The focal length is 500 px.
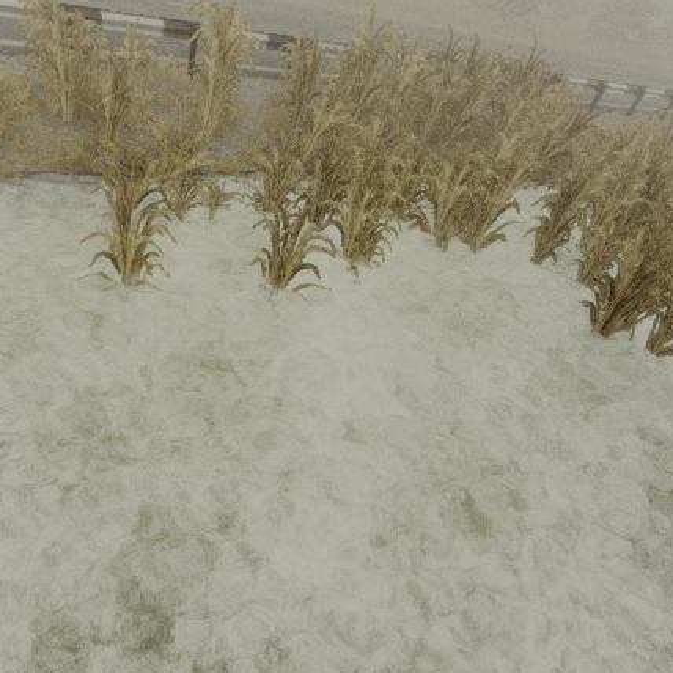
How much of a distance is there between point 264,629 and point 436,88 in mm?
8547

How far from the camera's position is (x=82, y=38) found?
5840 millimetres

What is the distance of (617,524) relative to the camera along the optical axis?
17.0 feet

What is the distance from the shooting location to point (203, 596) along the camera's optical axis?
12.8ft

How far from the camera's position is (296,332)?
6061 mm

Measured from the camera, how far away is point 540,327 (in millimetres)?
7129

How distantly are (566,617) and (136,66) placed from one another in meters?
8.13

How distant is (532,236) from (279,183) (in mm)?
4829

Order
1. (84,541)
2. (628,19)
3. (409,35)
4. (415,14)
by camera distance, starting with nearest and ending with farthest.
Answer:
(84,541), (409,35), (415,14), (628,19)

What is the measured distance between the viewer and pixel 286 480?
4719 mm

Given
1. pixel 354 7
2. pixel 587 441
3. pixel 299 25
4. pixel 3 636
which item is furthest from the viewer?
pixel 354 7

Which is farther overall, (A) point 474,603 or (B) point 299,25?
(B) point 299,25

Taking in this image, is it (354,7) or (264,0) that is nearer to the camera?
(264,0)

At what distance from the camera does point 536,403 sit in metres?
6.10

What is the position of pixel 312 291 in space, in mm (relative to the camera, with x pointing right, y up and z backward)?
(-343, 630, -6681)

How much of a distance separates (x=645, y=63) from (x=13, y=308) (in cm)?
3199

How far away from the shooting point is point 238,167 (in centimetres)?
693

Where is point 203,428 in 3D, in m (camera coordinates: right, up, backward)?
(-1.27, -0.84, -4.81)

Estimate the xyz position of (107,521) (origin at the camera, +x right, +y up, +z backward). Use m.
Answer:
(-1.80, -1.41, -4.01)

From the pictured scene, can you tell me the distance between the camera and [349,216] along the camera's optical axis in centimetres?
606

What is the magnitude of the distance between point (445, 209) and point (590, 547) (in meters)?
4.29

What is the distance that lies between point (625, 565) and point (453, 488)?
1546 millimetres
